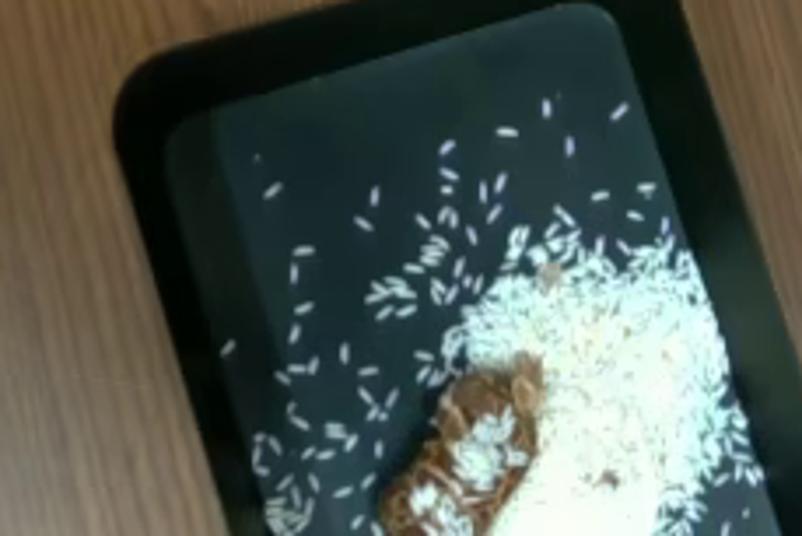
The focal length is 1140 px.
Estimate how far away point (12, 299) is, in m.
0.393
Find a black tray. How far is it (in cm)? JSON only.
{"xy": [288, 117], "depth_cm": 39.6}
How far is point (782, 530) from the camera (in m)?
0.392
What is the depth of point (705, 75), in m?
0.402
